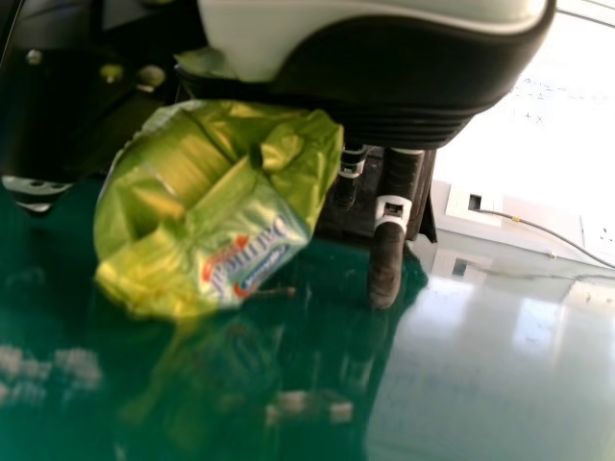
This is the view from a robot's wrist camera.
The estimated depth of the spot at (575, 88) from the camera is 63.4 cm.
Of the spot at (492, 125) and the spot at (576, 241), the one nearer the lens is the spot at (576, 241).
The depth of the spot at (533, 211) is 62.5 cm.
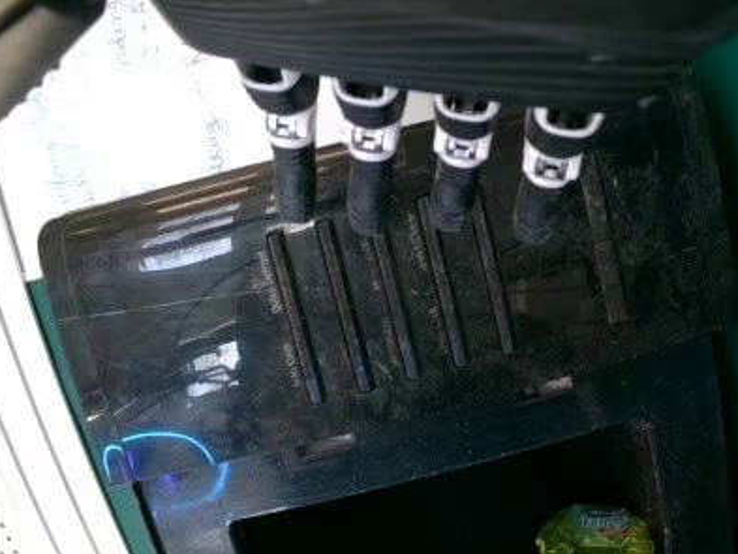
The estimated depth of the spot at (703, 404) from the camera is 27.5 cm.
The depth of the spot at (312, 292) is 23.9 cm.
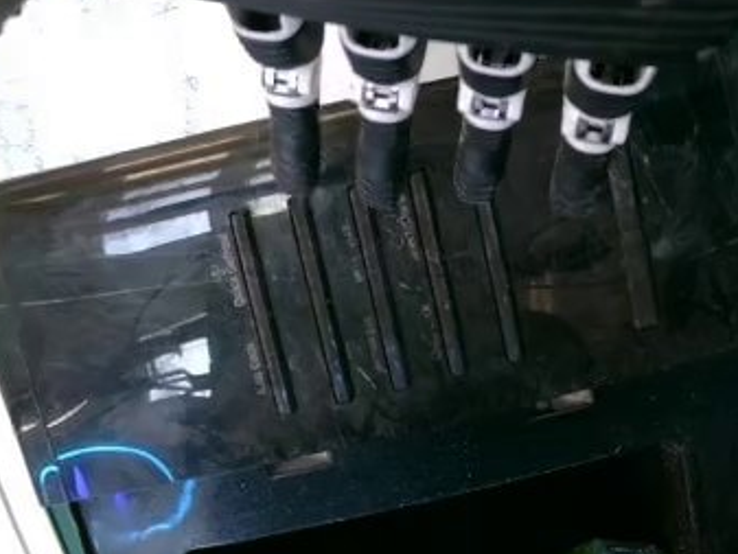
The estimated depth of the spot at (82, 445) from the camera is 24.5 cm.
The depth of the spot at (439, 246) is 23.4 cm.
